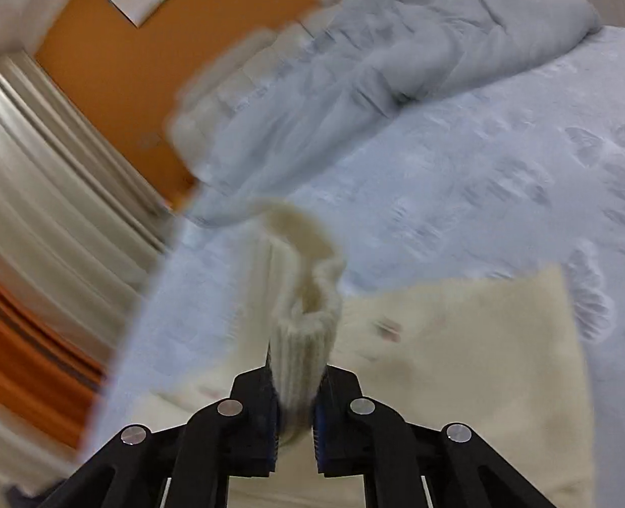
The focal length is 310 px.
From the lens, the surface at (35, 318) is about 86 centimetres away.
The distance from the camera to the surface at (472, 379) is 21 centimetres.
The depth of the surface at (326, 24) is 106 centimetres.
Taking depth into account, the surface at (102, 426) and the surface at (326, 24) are 155 centimetres apart.
